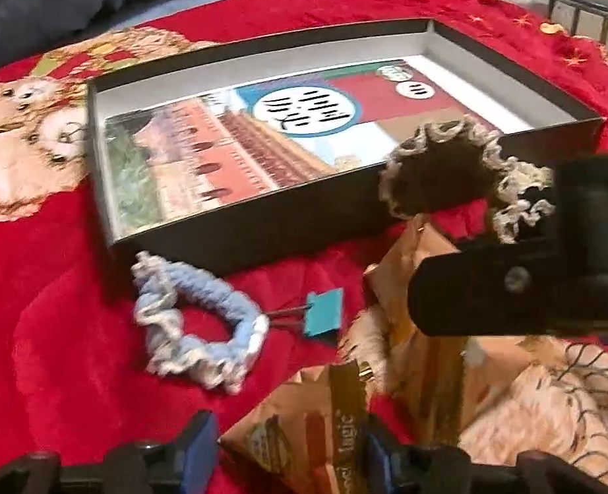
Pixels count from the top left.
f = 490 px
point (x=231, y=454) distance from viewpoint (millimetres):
162
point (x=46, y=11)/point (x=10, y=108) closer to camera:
point (x=10, y=108)
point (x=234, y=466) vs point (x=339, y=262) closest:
point (x=234, y=466)
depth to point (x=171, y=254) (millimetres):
218
